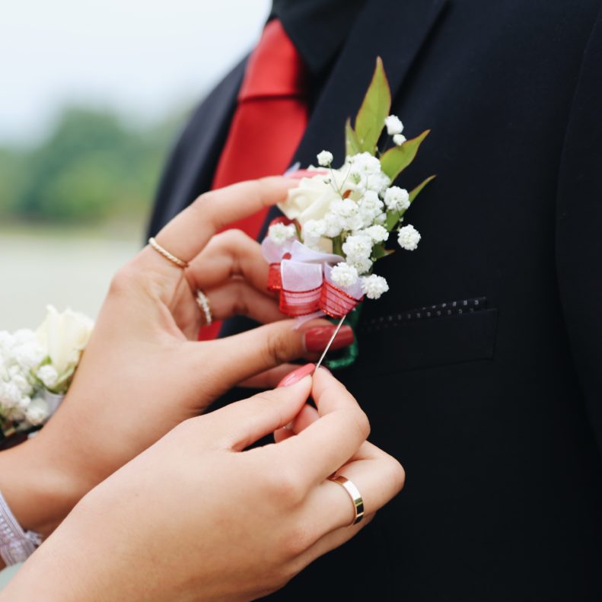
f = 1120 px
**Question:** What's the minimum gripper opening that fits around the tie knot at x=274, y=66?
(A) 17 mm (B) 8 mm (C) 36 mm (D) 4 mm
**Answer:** C

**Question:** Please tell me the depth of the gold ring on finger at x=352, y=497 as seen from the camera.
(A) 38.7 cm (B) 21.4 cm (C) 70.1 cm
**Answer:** A

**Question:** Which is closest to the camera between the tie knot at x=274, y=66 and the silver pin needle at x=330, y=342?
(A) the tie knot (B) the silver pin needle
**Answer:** B

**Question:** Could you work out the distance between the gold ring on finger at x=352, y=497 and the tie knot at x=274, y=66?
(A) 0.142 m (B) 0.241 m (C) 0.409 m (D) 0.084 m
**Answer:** B

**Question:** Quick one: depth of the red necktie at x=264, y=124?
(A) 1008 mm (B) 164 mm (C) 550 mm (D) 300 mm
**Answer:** C

